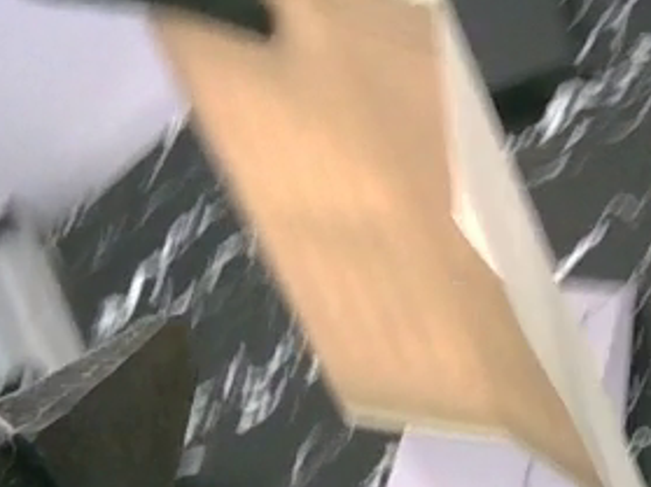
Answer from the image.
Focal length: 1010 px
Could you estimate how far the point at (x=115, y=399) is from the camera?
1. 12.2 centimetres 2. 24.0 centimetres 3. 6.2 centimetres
1
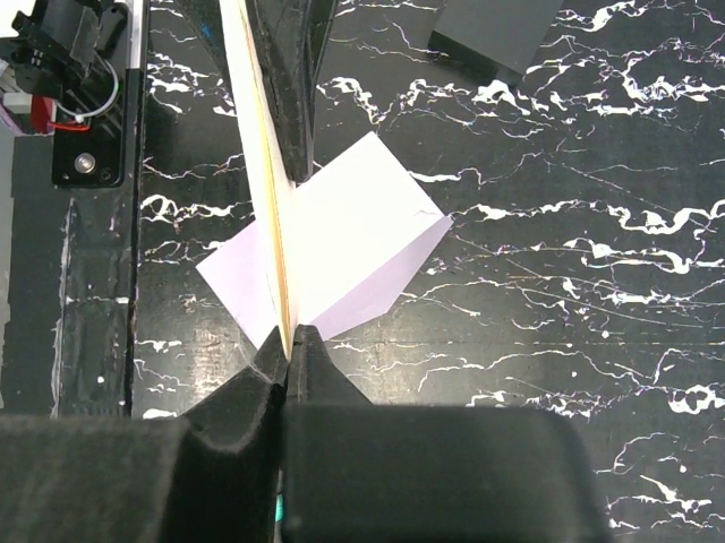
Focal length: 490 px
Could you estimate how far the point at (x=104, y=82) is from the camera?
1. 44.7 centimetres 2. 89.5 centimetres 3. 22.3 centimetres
1
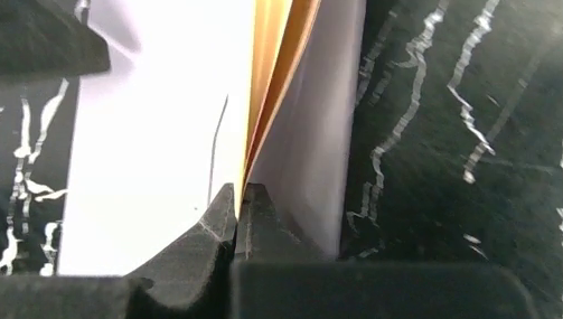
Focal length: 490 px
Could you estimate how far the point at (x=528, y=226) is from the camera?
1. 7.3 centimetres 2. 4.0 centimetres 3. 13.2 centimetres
3
